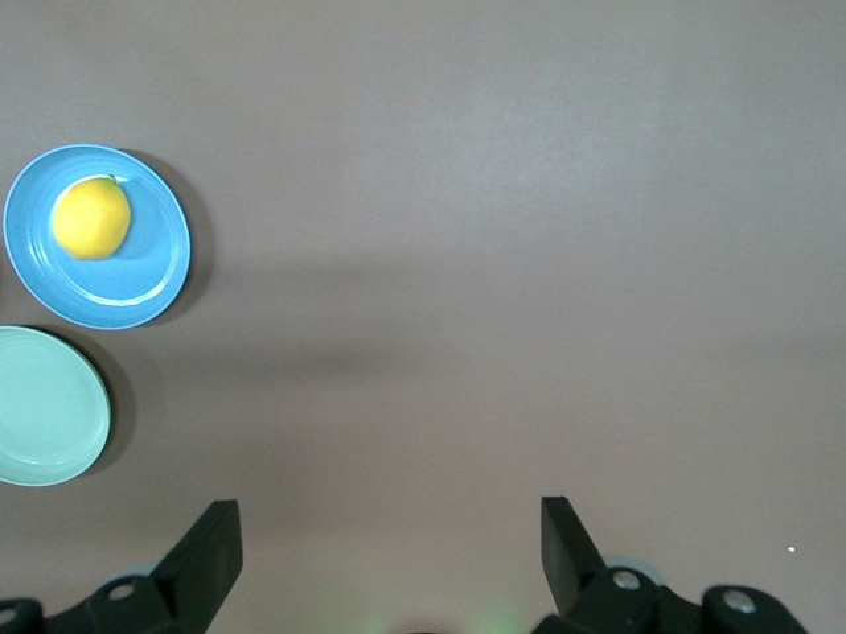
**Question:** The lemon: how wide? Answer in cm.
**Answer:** 8.1

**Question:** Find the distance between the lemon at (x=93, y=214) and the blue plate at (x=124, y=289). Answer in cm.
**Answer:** 9.3

